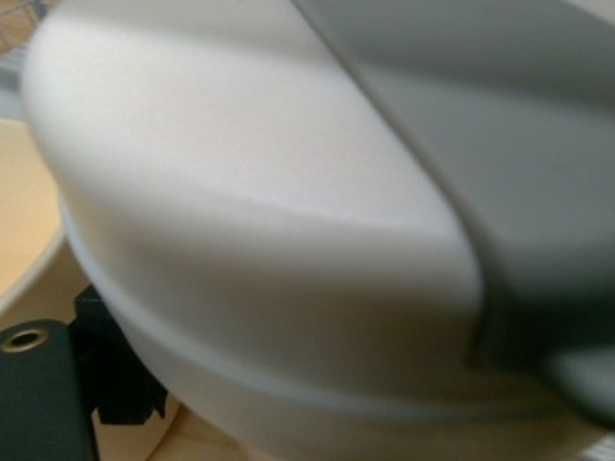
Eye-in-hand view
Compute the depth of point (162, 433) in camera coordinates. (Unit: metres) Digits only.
0.133
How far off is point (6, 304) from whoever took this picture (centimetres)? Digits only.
7.2
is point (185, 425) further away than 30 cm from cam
No.
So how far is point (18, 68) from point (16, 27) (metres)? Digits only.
0.109
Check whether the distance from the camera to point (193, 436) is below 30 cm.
Yes.
